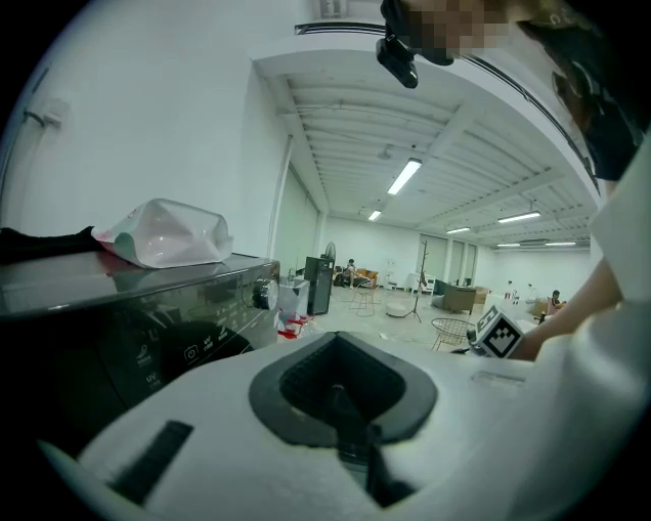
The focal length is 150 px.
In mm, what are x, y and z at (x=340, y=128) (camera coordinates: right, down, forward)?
(188, -1792, 1707)

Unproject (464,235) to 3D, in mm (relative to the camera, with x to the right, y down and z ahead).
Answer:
(5612, -992, 4934)

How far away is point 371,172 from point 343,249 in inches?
118.89

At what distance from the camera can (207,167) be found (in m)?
0.756

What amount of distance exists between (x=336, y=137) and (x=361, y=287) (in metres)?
4.435

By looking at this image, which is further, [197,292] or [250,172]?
[250,172]

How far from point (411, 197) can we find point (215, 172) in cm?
396.9

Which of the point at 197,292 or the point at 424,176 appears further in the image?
the point at 424,176

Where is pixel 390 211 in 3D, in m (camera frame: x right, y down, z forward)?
(2.063, -1.570, 4.563)

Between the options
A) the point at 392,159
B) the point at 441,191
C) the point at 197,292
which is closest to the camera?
the point at 197,292

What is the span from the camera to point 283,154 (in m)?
1.708

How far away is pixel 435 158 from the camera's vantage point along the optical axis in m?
1.609

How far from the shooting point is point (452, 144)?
1.396 metres

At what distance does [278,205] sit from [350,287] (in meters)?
3.898

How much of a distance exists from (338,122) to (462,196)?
121.26 inches

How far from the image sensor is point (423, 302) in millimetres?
4157

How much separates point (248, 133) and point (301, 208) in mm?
2334

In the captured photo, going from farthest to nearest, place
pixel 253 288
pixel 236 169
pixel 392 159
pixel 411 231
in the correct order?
pixel 411 231 > pixel 392 159 > pixel 236 169 > pixel 253 288

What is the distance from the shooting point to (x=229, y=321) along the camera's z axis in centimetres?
18.9

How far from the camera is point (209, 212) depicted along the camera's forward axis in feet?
0.719

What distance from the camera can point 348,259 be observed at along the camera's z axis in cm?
541.6

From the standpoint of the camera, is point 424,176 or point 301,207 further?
point 301,207

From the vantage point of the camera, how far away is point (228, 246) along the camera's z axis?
270 mm
